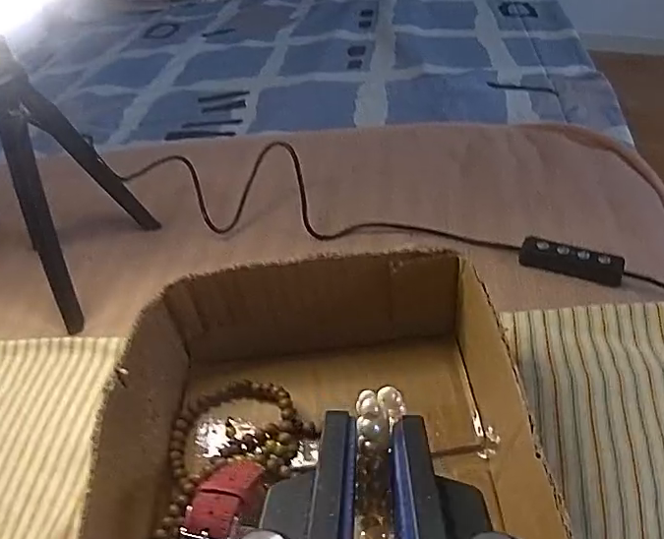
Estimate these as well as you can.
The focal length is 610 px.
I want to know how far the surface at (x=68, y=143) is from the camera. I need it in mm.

399 mm

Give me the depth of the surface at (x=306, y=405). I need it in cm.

30.9 cm

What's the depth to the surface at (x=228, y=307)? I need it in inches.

12.6 in

